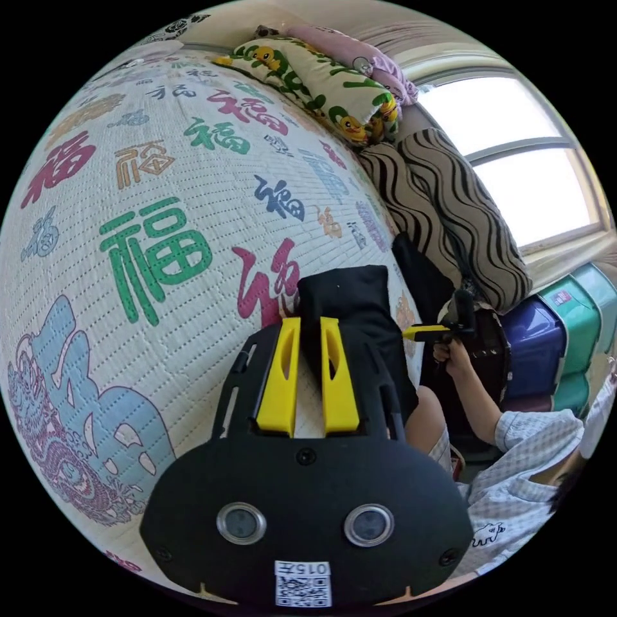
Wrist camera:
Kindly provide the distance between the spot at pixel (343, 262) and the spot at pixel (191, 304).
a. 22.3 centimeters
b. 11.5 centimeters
a
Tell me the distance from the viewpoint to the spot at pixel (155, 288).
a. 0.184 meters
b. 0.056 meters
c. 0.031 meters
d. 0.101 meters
d
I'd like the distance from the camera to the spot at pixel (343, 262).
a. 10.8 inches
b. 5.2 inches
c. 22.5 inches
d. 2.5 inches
a
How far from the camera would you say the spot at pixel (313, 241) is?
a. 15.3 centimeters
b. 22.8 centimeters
b
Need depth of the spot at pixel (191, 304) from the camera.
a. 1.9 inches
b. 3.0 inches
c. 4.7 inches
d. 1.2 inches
c
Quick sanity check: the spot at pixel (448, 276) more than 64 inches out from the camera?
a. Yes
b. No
b
